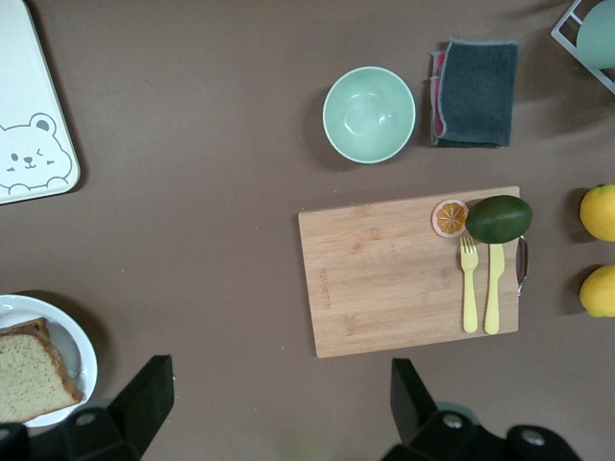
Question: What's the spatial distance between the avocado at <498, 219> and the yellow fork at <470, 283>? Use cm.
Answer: 12.2 centimetres

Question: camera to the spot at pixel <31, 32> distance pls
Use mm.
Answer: 485 millimetres

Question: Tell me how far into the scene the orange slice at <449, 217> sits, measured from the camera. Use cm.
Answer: 54.5 centimetres

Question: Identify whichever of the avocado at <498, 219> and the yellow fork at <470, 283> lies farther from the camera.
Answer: the yellow fork

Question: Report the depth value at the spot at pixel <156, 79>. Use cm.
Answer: 50.8 centimetres

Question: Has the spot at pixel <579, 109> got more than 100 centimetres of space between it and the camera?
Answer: no

